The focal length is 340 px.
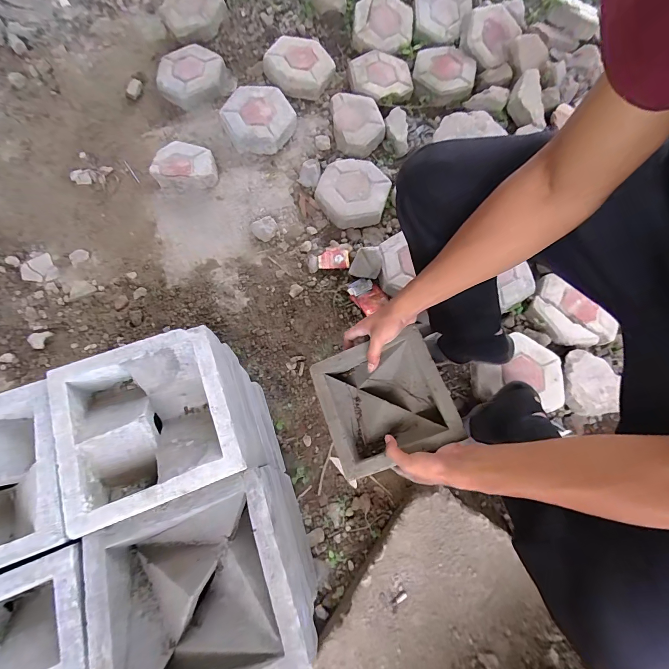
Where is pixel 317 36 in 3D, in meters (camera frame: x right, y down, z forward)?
(-0.058, -1.022, 1.158)

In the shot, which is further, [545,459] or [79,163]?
[79,163]

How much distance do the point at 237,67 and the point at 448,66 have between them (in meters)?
0.700

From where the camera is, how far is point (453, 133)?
104.6 centimetres

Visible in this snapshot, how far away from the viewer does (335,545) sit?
71.0 centimetres

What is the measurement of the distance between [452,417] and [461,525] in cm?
28.6

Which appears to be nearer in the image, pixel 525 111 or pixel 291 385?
pixel 291 385

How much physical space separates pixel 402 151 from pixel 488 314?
65.4 centimetres

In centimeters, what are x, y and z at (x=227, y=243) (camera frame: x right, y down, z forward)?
(-29.5, -25.2, 93.6)

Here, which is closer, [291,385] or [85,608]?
[85,608]

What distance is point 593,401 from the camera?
77.2cm

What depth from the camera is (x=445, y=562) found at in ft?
2.069

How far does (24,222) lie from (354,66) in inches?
43.05

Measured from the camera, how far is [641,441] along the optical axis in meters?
0.335

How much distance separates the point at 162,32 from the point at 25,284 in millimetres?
898

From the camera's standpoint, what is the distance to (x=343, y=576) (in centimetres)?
68.6

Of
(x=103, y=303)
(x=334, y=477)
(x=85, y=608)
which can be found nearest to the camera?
(x=85, y=608)

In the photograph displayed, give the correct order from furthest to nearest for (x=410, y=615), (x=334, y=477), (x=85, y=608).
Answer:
(x=334, y=477), (x=410, y=615), (x=85, y=608)

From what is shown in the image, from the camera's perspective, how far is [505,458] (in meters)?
0.422

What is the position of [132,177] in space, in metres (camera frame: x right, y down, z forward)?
(-0.590, -0.460, 0.988)

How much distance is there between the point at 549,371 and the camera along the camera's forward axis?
0.805 meters

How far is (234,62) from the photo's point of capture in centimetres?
110.0

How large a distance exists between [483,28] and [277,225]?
3.300 feet
